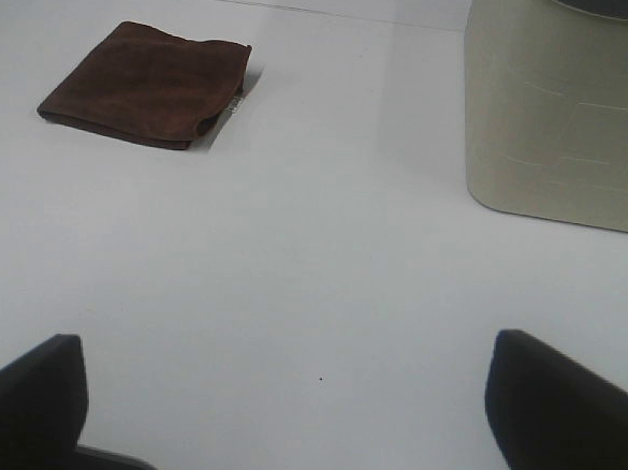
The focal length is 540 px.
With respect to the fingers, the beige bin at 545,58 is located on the right.
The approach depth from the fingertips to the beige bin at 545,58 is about 27.1 cm.
